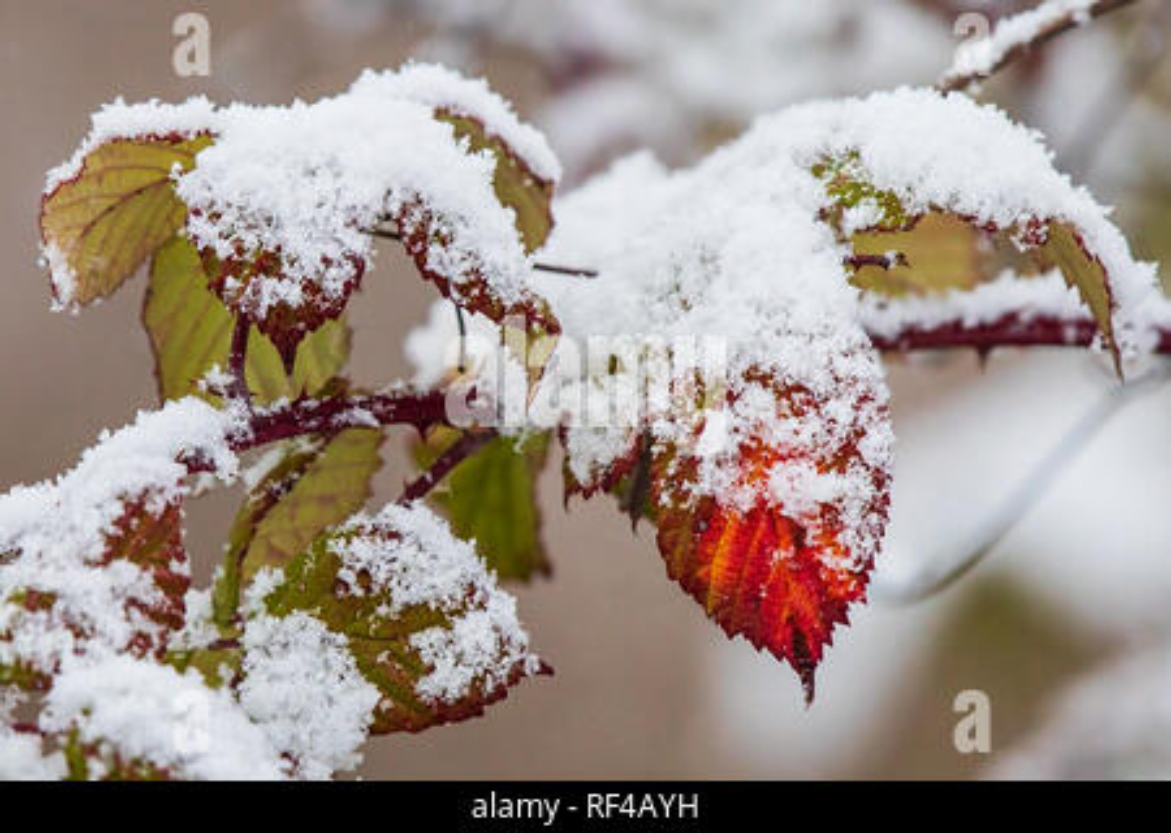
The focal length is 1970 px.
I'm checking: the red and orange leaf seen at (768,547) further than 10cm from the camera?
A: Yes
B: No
A

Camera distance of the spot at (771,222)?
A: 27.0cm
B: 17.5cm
A

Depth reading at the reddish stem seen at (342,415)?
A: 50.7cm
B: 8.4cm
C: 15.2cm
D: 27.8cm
D

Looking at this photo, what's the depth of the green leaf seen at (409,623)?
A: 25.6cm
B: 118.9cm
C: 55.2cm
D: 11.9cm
A

